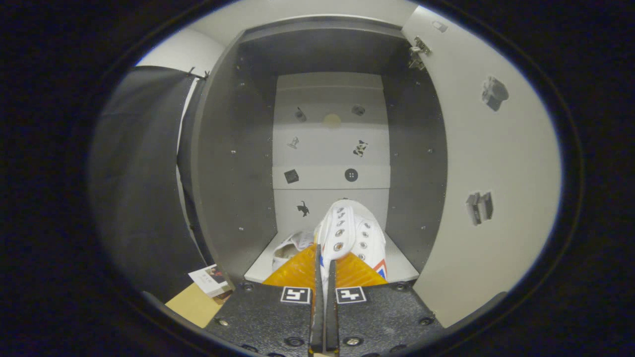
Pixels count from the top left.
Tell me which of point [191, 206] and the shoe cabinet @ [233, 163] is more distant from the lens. point [191, 206]
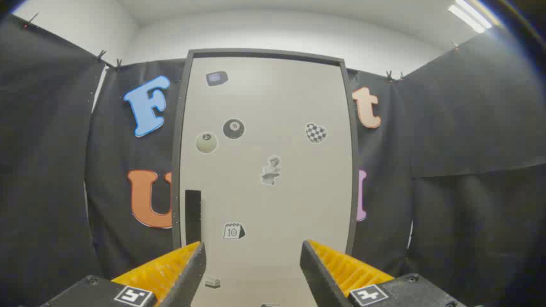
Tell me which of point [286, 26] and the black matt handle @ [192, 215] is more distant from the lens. point [286, 26]
